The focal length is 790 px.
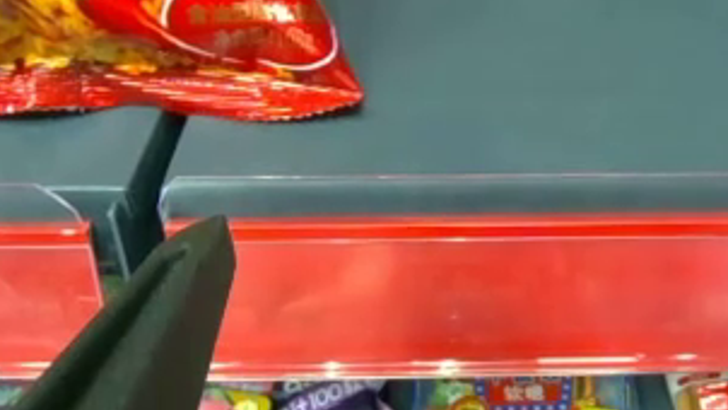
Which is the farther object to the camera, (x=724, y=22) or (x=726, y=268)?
(x=724, y=22)

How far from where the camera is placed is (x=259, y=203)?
0.198m

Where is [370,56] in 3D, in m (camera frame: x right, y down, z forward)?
(0.003, -0.042, 0.232)

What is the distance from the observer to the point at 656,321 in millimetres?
188

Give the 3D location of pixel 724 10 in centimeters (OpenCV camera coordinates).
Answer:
(11.0, -6.0, 23.2)

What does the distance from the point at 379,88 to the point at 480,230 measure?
0.183 ft

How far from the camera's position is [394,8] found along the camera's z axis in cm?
25.0

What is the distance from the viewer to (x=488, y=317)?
0.194 meters

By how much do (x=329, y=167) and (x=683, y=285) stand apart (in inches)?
3.61

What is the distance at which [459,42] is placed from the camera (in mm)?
233

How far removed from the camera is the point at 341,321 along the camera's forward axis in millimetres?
200

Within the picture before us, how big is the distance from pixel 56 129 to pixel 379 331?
98 mm

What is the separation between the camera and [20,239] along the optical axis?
7.98 inches

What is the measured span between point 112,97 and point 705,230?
154mm

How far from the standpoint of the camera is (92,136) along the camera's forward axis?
0.214 m

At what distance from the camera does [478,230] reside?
0.187 metres

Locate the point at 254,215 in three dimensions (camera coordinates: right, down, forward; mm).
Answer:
(-26, 3, 200)

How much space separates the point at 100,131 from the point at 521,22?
0.121m

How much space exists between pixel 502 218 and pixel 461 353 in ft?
0.122
